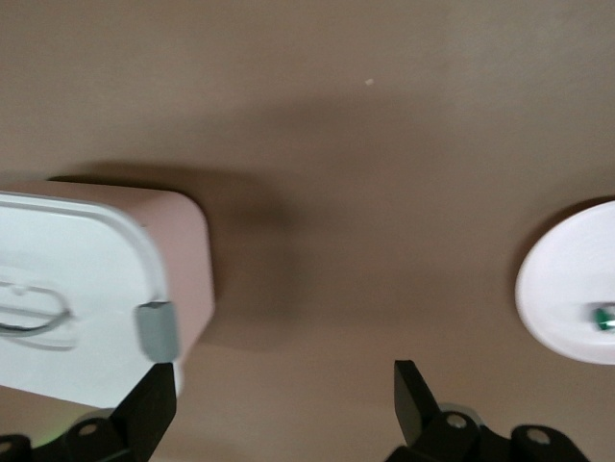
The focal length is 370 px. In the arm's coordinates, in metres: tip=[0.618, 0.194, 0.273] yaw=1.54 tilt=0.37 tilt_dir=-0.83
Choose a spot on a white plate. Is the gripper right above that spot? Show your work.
White plate: pixel (567, 274)
Going straight down, the gripper lands at: (362, 199)
Offset right in the image ≈ 0.218 m
Offset up in the image ≈ -0.068 m
Image right, in the arm's axes = (cos(yaw), sin(yaw)) = (cos(1.54), sin(1.54)) = (0.031, 1.000)
Image up, in the arm's axes = (-sin(yaw), cos(yaw)) = (-1.000, 0.031)
Move = offset right * image right + offset up * image up = 0.218 * (0.031, 1.000) + (-0.068) * (-1.000, 0.031) = (0.075, 0.216) m
Goal = tip + move = (0.618, 0.194) + (0.075, 0.216) = (0.693, 0.410) m
Distance to move = sqrt(0.075^2 + 0.216^2) = 0.229 m
Lined up (within 0.02 m)? 0.229 >= 0.02, so no
